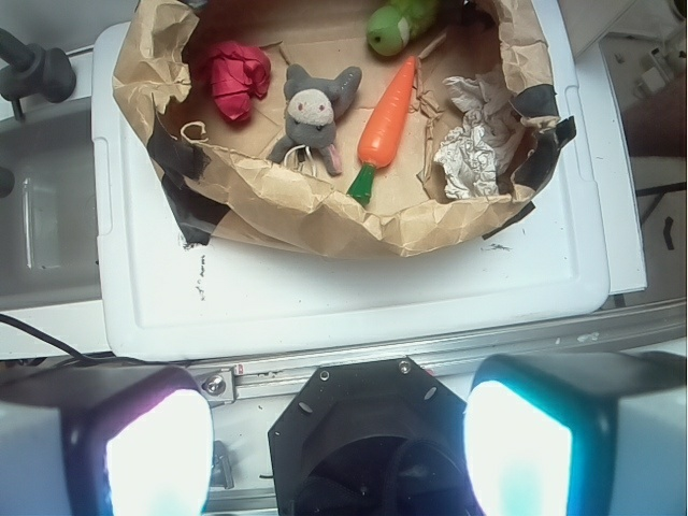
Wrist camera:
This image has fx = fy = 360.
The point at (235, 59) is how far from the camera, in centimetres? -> 24 centimeters
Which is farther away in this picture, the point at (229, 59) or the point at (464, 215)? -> the point at (229, 59)
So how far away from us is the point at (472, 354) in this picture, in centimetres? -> 26 centimeters
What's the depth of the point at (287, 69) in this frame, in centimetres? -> 26 centimeters
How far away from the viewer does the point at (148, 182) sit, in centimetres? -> 27 centimeters
